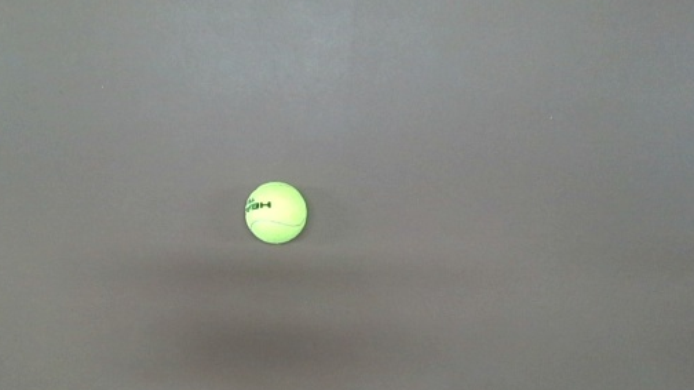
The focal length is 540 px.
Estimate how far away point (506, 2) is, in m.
0.552
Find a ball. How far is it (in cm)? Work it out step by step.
Location: (276, 212)
Edge pixels: (244, 213), (307, 213)
Size in pixels = 307 - 244 = 63 px
Physical size: about 6.6 cm
Distance = focal length * physical size / size in pixels = 540 * 6.6 / 63 = 56.6 cm
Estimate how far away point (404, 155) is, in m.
0.588
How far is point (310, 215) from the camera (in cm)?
60.5
